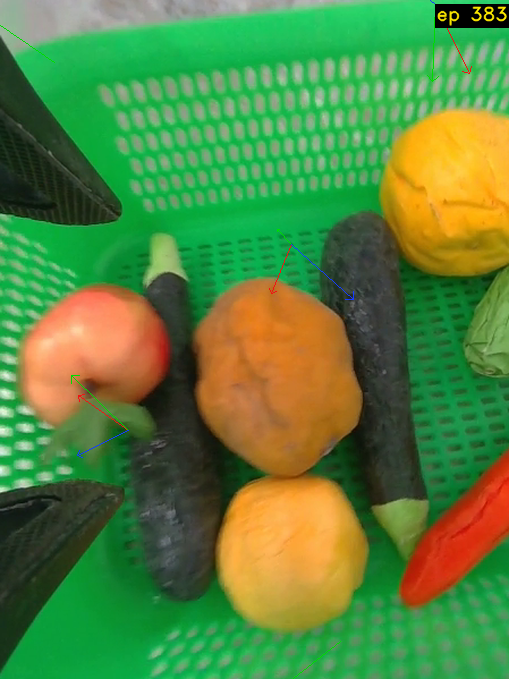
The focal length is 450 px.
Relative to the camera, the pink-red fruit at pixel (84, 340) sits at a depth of 15.6 cm.
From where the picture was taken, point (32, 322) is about 19.1 cm away.
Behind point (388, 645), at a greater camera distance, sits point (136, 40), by 4.7 cm.
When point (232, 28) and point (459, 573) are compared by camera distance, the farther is point (232, 28).
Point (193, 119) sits 21.3 cm from the camera.
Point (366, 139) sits 23.0 cm from the camera.
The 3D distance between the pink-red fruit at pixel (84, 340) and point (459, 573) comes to 15.7 cm.
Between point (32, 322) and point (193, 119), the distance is 12.0 cm.
